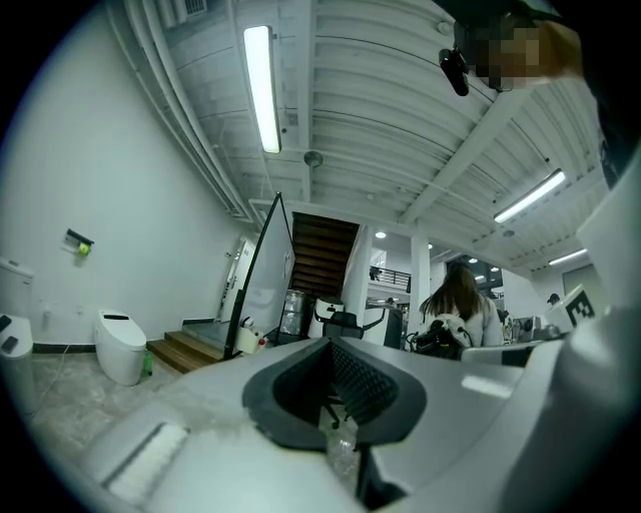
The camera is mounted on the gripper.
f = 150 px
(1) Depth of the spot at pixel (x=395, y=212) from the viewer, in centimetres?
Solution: 249.8
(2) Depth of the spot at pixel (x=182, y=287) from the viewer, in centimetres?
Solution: 195.0
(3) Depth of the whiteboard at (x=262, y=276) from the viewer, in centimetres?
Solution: 86.8
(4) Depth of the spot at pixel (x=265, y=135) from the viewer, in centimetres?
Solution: 122.2
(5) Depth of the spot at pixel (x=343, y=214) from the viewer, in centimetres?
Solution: 250.0
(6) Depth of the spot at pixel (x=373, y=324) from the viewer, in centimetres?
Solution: 238.4
